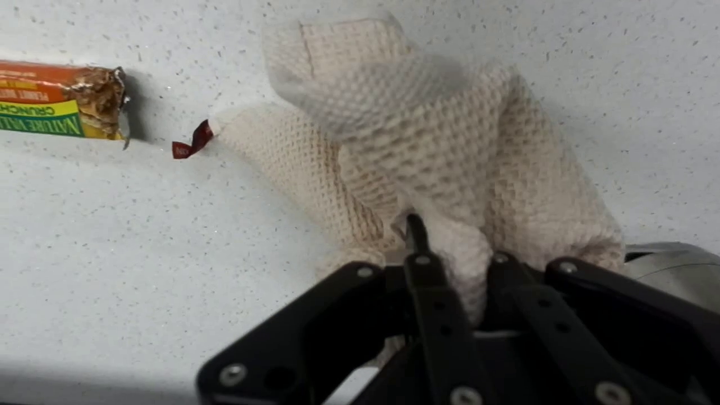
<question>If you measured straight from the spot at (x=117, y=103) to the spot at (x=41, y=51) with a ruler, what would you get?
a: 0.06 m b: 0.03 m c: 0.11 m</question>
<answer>a</answer>
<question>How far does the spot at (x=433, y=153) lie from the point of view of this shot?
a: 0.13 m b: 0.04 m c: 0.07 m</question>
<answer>a</answer>
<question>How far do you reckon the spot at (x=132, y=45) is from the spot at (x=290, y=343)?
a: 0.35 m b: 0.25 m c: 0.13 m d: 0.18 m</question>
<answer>b</answer>
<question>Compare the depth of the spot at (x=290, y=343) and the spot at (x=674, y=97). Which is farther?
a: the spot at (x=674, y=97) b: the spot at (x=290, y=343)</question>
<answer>a</answer>
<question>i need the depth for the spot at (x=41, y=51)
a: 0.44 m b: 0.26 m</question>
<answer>b</answer>
